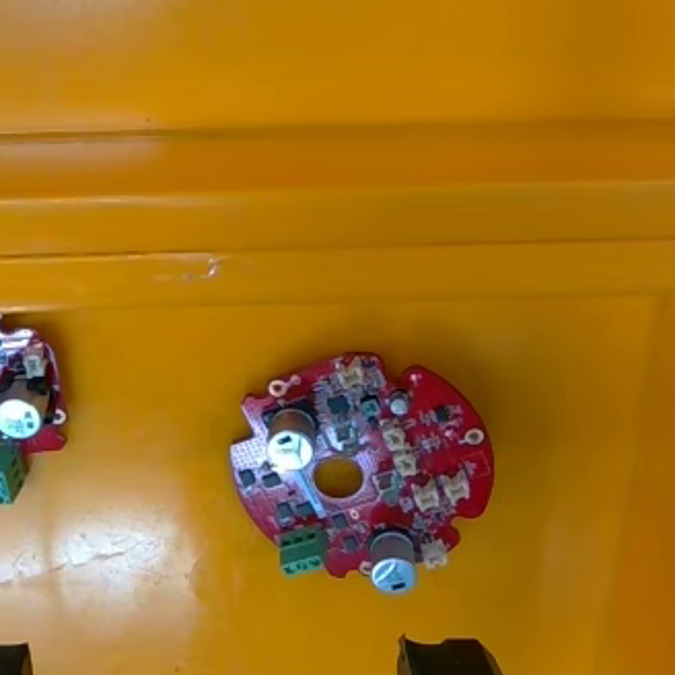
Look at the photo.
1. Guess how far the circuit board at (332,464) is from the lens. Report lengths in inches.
about 11.5 in
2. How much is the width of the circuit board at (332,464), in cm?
about 9.1 cm
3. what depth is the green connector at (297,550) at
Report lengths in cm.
about 29.4 cm
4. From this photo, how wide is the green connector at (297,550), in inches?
about 0.6 in
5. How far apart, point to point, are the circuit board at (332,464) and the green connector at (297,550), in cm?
about 3.4 cm
